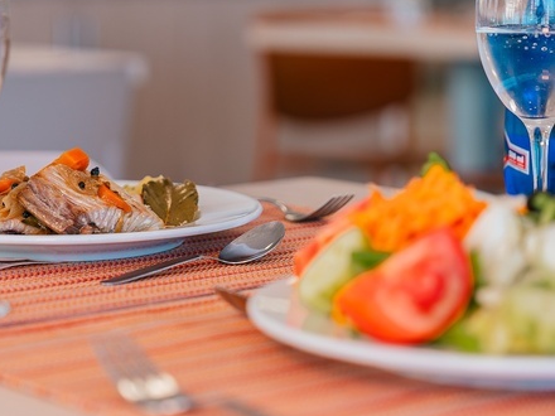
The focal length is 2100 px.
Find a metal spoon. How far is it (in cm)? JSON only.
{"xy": [227, 254], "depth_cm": 129.7}
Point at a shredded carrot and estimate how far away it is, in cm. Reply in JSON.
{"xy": [419, 211], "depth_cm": 103.9}
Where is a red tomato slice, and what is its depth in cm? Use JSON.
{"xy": [410, 291], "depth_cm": 98.4}
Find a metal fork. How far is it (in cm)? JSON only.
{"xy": [309, 214], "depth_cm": 147.0}
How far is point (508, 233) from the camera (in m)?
1.005
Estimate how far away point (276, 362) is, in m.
1.056
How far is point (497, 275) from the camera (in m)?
1.000
